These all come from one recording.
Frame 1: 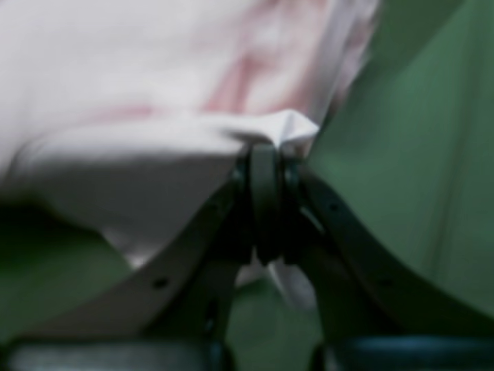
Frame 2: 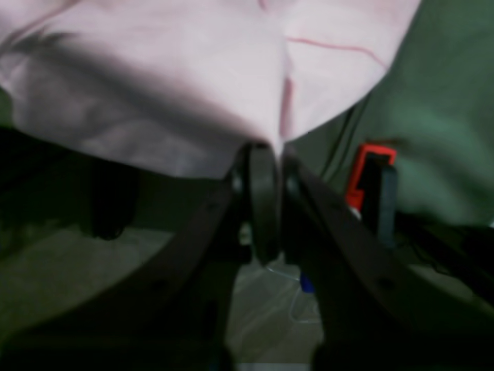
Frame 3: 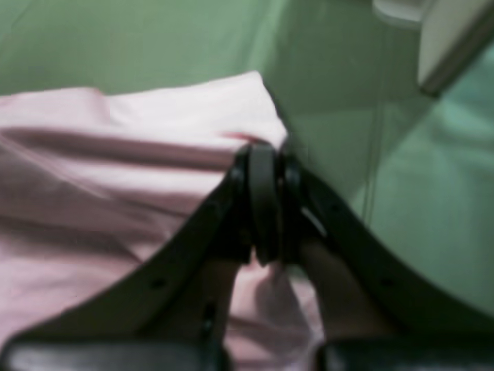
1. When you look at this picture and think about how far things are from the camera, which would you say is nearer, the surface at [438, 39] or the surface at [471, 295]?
the surface at [471, 295]
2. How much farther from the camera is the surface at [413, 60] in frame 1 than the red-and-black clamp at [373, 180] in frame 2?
38mm
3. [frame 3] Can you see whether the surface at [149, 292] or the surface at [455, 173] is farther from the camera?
the surface at [455, 173]
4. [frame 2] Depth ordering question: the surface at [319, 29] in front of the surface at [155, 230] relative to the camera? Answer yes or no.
yes
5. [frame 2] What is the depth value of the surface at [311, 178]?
95mm
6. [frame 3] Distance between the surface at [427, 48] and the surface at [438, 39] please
28mm
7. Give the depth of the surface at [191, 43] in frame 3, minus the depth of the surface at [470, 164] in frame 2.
100mm
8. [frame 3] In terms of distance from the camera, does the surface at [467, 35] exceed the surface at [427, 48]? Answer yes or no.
no
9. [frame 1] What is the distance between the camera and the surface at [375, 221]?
216mm
